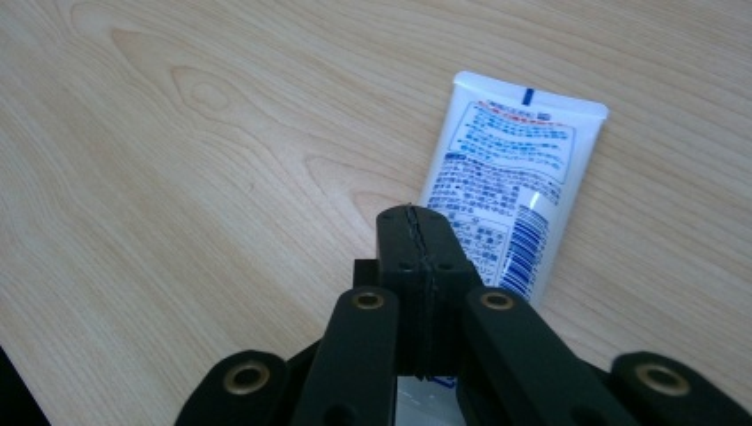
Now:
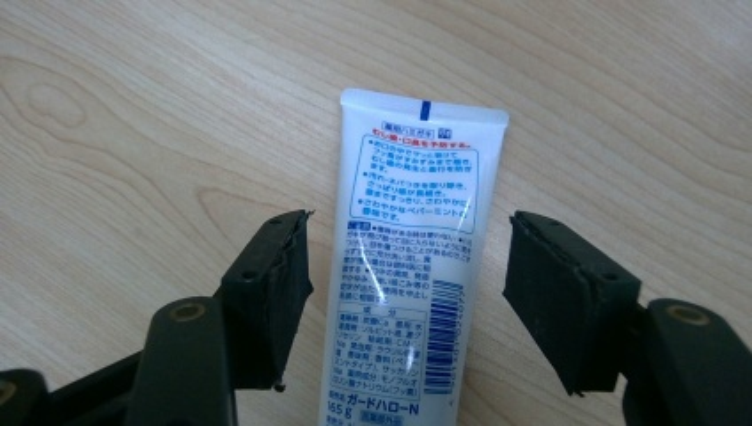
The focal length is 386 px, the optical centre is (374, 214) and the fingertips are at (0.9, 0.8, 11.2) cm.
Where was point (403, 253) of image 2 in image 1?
[493, 181]
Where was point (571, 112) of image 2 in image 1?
[654, 105]
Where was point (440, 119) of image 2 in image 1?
[541, 106]
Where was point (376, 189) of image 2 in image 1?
[475, 136]
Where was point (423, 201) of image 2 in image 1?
[517, 152]
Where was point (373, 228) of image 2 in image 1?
[468, 159]
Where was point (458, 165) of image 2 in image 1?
[554, 134]
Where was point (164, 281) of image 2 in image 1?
[265, 228]
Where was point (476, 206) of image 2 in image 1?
[569, 165]
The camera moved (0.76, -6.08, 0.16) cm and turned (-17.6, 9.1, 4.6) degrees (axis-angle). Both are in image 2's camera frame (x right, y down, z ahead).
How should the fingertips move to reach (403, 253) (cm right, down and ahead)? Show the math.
Match in image 1: (493, 181)
Lens distortion: small
Without the rotation = (493, 181) rotated by (17.6, -9.1, -4.6) degrees = (427, 50)
Parallax in y = 50 - 253 = -203 px
Pixels from centre = 50 - 214 = -164 px
Depth = (focal length · move down - pixels from centre · move ahead) / parallax = (386 · (-6.08) - (-164) · 0.16) / (-203) = (-2346.88 - (-26.24)) / (-203) = -2320.64 / (-203) = 11.4 cm
Right of the camera = (x - centre x) · depth / focal length = (403 - 374) · 11.4 / 386 = 0.9 cm
Down from the camera = (y - centre y) · depth / focal length = (253 - 214) · 11.4 / 386 = 1.2 cm
From the fingertips = (right, down, depth) - fingertips = (0.9, 1.2, 11.4) - (0.9, 0.8, 11.2) = (0.0, 0.4, 0.2) cm
Would the fingertips close on that exact spot? yes
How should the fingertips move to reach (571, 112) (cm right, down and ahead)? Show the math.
Match in image 1: (654, 105)
Lens distortion: small
Without the rotation = (654, 105) rotated by (17.6, -9.1, -4.6) degrees = (588, -43)
Parallax in y = -43 - 112 = -155 px
Pixels from centre = -43 - 214 = -257 px
Depth = (focal length · move down - pixels from centre · move ahead) / parallax = (386 · (-6.08) - (-257) · 0.16) / (-155) = (-2346.88 - (-41.12)) / (-155) = -2305.76 / (-155) = 14.9 cm
Right of the camera = (x - centre x) · depth / focal length = (571 - 374) · 14.9 / 386 = 7.6 cm
Down from the camera = (y - centre y) · depth / focal length = (112 - 214) · 14.9 / 386 = -3.9 cm
From the fingertips = (right, down, depth) - fingertips = (7.6, -3.9, 14.9) - (0.9, 0.8, 11.2) = (6.7, -4.7, 3.7) cm
Would the fingertips close on that exact spot? no
